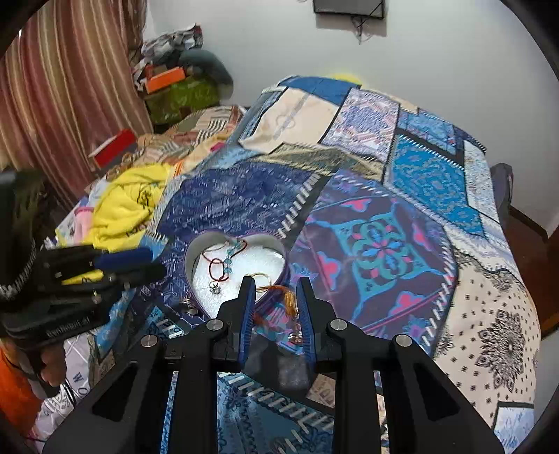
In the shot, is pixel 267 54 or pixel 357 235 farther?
pixel 267 54

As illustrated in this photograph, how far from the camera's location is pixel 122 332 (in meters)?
0.192

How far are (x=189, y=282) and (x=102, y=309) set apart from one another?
0.098m

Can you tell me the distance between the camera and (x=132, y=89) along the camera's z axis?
3.819ft

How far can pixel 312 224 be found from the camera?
240mm

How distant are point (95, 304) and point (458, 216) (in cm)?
52.9

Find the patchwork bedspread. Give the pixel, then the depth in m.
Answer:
(384, 251), 0.205 m

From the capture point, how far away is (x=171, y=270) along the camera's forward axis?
0.223 meters

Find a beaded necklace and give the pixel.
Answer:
[229, 260]

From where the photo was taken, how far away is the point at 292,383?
15.2cm

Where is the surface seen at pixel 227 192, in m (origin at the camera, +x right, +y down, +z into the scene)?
(-0.062, -0.053, 0.290)

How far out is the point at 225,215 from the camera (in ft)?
0.860

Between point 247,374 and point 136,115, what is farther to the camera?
point 136,115

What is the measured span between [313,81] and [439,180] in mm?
479

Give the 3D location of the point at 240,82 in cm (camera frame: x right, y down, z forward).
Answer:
(-24.9, -113.4, 135.3)

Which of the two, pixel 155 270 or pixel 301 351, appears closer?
pixel 155 270

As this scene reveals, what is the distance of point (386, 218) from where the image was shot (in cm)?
23.2

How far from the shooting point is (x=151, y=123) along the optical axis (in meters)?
1.431

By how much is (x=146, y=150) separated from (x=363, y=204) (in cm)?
90.3

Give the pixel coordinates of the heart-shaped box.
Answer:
(196, 251)
